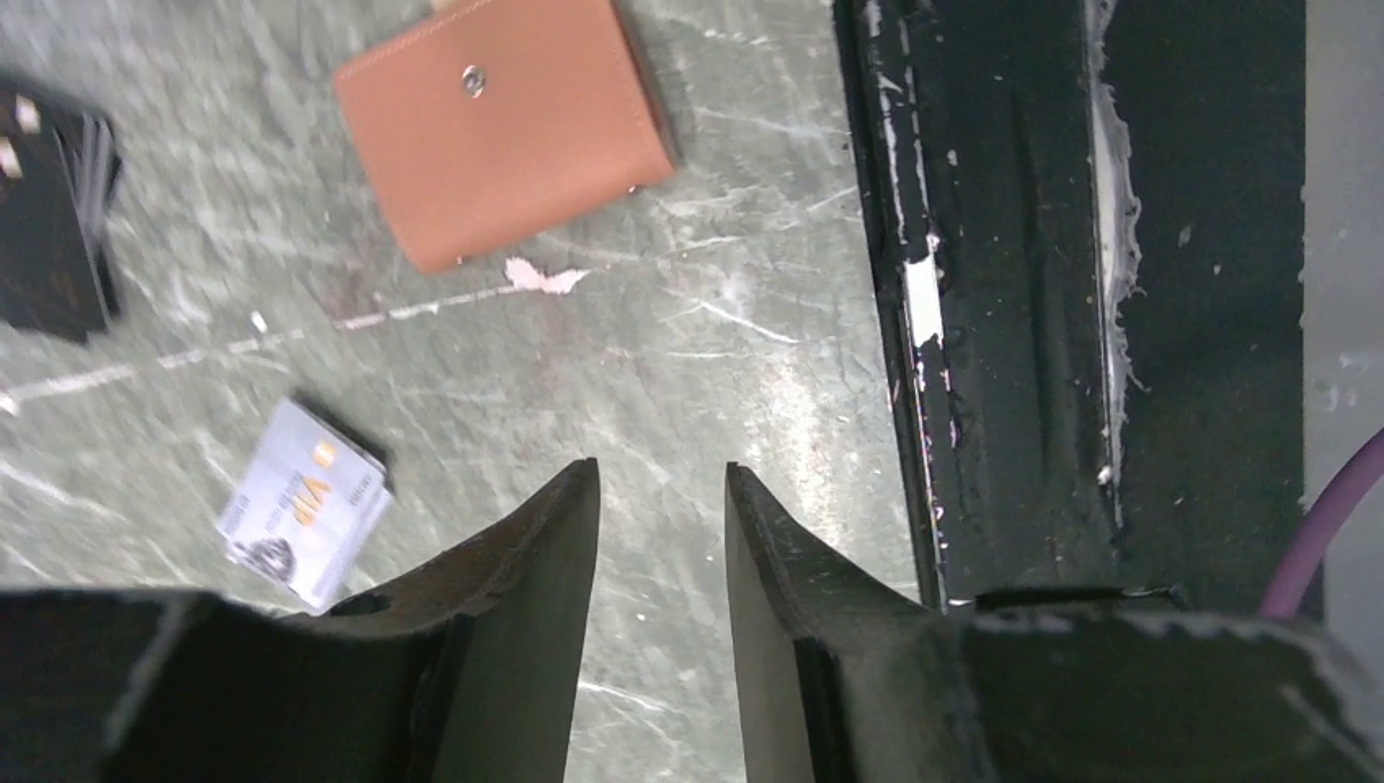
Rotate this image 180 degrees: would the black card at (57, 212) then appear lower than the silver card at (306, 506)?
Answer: yes
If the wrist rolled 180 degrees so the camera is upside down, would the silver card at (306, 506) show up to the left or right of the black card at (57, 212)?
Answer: left
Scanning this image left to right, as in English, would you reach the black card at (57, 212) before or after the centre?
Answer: before
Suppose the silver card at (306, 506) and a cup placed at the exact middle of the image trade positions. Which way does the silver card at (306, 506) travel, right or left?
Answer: right
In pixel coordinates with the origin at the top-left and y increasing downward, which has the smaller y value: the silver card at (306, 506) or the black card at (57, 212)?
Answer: the black card
